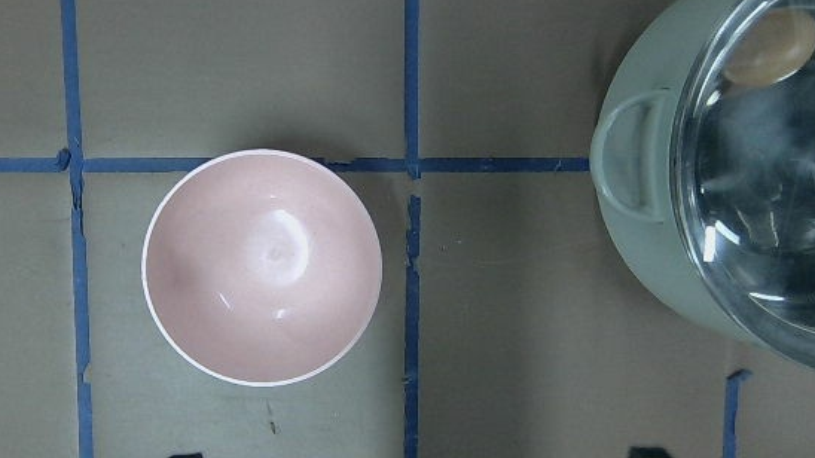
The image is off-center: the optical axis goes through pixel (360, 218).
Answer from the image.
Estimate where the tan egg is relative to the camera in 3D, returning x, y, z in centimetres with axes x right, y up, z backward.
(25.2, 10.5, -41.3)

